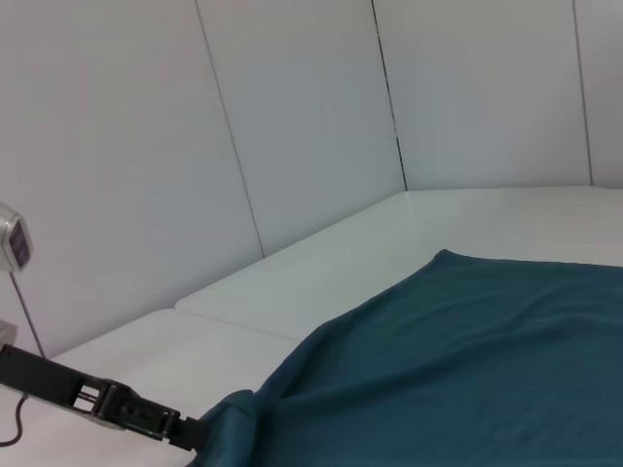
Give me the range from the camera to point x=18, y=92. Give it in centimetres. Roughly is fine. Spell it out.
Seventy-seven centimetres
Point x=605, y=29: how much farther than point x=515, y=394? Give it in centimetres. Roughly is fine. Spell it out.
Thirty-nine centimetres
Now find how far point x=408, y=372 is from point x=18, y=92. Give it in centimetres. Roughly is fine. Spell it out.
Sixty-one centimetres
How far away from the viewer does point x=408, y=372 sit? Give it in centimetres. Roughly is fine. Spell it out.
Fifty-three centimetres
